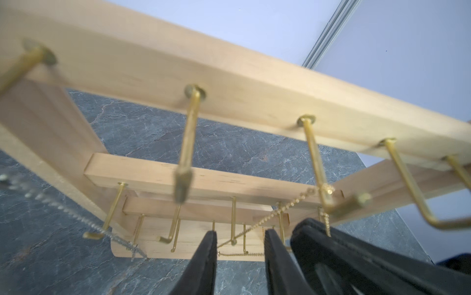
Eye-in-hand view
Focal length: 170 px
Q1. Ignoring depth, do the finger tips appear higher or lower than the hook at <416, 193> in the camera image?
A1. lower

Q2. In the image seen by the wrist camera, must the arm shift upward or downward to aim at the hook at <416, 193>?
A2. up

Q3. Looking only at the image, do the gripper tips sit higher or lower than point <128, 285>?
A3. higher

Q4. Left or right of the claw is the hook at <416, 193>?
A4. right

